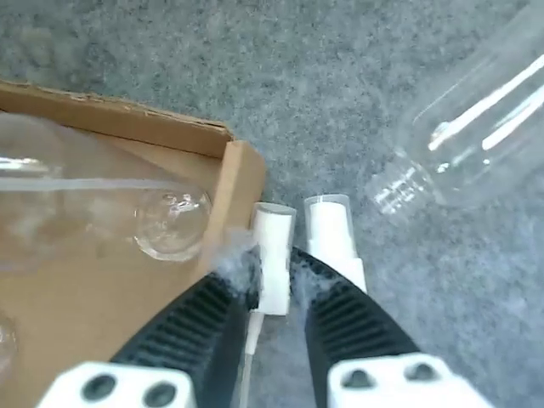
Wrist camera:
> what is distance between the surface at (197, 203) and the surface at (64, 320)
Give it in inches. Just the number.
3.4
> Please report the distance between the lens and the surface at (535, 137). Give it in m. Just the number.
0.143
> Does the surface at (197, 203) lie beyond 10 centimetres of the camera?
yes
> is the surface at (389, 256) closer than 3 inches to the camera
no
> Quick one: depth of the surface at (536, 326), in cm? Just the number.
13.7
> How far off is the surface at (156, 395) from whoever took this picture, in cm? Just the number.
7.3
